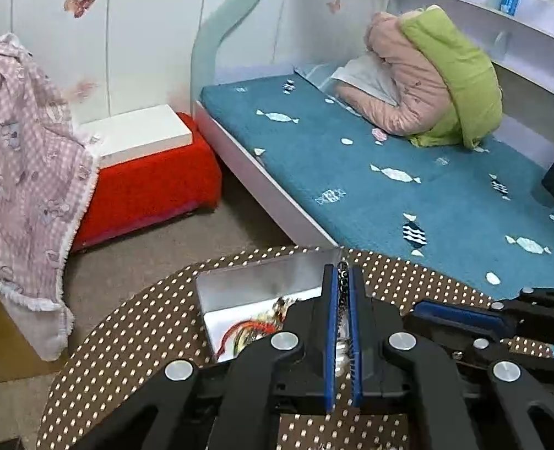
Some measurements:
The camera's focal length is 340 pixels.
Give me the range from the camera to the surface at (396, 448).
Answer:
9.3 inches.
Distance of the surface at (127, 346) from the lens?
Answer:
11.5 inches.
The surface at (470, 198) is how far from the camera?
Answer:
39.4 inches.
